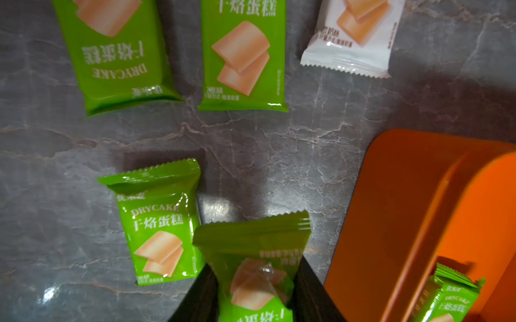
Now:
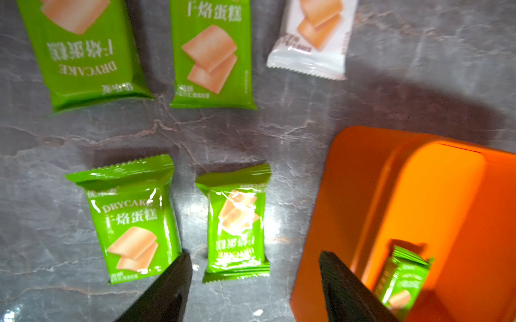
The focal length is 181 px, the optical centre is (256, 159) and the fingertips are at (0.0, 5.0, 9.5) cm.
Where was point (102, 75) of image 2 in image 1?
[133, 78]
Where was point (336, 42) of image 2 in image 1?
[381, 35]
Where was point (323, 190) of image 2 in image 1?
[356, 199]
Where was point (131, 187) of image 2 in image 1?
[158, 192]
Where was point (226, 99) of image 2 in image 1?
[256, 101]
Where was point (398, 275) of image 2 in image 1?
[440, 297]
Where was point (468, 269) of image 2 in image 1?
out of view
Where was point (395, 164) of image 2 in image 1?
[456, 177]
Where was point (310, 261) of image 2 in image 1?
[339, 274]
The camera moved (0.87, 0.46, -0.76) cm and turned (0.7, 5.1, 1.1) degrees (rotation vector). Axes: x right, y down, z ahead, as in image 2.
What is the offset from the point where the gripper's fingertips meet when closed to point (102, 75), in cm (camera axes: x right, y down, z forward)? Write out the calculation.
In image 1: (133, 78)
Lens distortion: small
Corrected for the turn = (133, 78) rotated by (-0.7, -5.1, -1.1) degrees = (107, 78)
Disparity in x = 107 − 102 = 5 px, too small to triangulate
Depth by eye ≈ 9.5 cm
Right of the camera ≈ -8.1 cm
Down from the camera ≈ -4.2 cm
Offset = (right, down, depth) − fingertips = (-8.1, -4.2, 9.5) − (0.0, 5.0, 9.5) = (-8.1, -9.2, 0.0) cm
Is that point where the fingertips would close? no
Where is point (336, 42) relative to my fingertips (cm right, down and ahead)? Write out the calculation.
In image 1: (381, 35)
Lens distortion: small
Corrected for the turn = (381, 35) rotated by (-0.7, -5.1, -1.1) degrees = (355, 43)
Disparity in x = 355 − 336 = 19 px
Pixels from centre = 355 − 256 = 99 px
Depth = (focal length × move right − pixels from centre × move ahead) / disparity = (181 × 0.87 − 99 × (-0.76)) / 19 = (157.47 − (-75.24)) / 19 = 232.71 / 19 = 12.2 cm
Right of the camera ≈ 5.4 cm
Down from the camera ≈ -7.4 cm
Offset = (right, down, depth) − fingertips = (5.4, -7.4, 12.2) − (0.0, 5.0, 9.5) = (5.4, -12.4, 2.7) cm
Is that point where the fingertips would close? no
